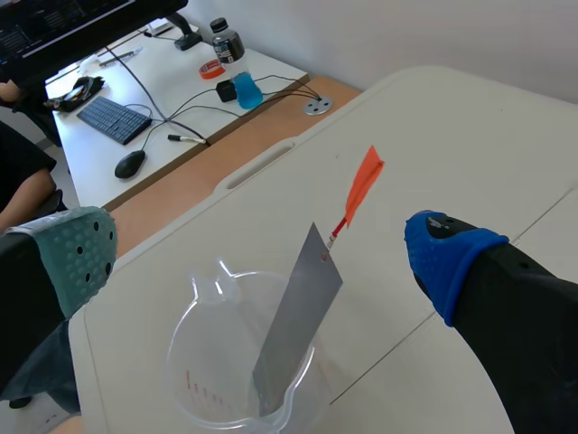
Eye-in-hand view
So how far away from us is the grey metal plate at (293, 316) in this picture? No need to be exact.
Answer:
Its depth is about 21 cm.
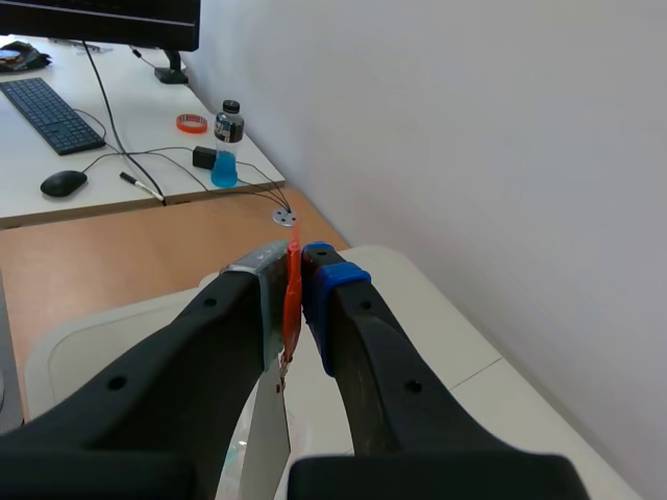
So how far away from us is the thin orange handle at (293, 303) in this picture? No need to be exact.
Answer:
Its depth is about 12 cm.
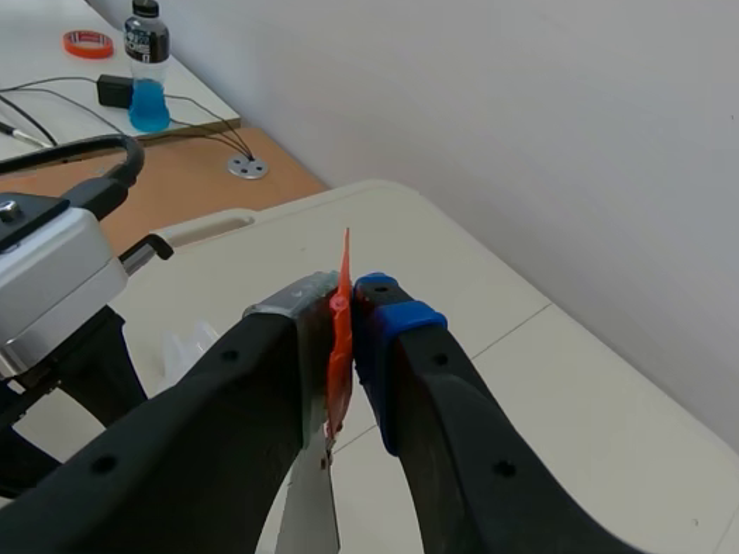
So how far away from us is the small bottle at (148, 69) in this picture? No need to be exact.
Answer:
Its depth is about 98 cm.
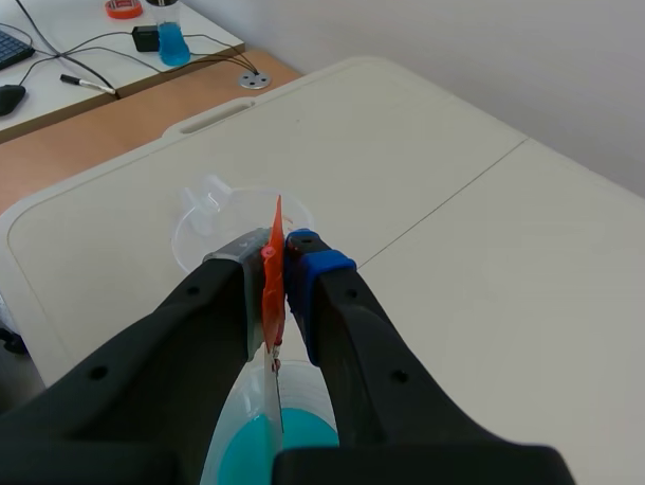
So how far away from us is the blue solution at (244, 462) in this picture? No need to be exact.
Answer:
Its depth is about 25 cm.
